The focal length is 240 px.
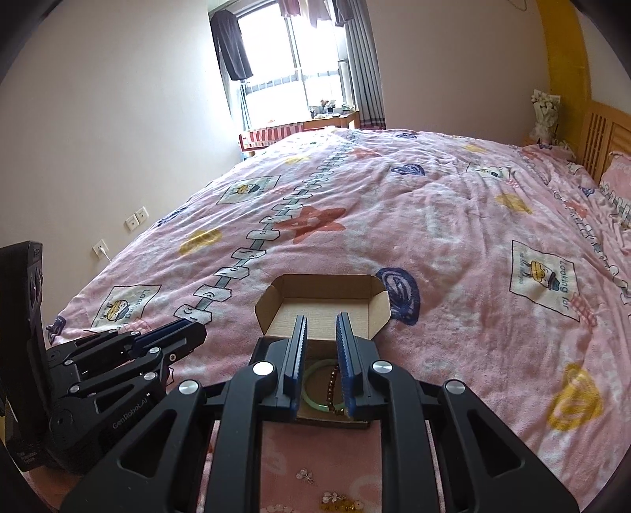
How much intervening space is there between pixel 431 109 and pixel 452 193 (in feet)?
4.650

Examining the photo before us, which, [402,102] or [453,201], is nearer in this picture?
[453,201]

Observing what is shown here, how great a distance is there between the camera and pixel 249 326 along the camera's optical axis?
0.361 m

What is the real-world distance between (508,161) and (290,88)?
2559 mm

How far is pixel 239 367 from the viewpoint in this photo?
308 millimetres

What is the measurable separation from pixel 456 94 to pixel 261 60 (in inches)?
91.37

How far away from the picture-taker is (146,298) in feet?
1.424

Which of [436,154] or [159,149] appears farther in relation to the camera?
[159,149]

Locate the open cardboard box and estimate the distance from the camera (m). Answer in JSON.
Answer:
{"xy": [329, 304], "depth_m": 0.370}

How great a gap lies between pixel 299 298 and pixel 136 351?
0.917 feet

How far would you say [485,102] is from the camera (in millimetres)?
1208

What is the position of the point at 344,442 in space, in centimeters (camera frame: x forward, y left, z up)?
(21.4, -2.9, -20.4)

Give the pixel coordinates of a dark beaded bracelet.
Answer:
(332, 384)

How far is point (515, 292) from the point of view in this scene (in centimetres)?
31.0

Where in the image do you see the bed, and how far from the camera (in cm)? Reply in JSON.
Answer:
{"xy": [454, 236], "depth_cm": 44.8}

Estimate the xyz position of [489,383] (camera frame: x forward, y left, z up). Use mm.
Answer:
(226, -222, -161)

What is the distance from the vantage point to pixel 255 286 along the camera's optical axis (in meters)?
0.429

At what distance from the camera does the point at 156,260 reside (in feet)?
1.758

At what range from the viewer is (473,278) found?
1.164 feet

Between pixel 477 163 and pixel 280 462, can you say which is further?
pixel 477 163
